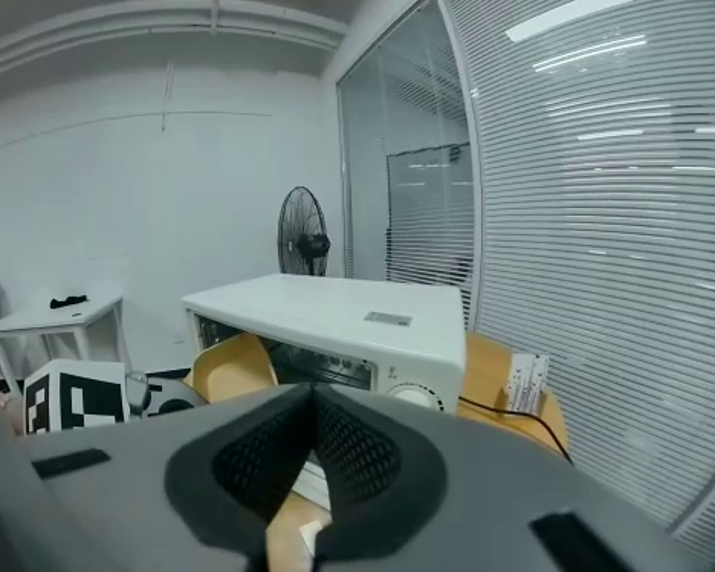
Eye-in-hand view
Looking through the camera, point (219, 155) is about 55 inches away.
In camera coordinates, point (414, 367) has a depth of 8 inches.
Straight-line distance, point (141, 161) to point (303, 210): 51 inches.
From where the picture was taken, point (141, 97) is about 37 inches away.
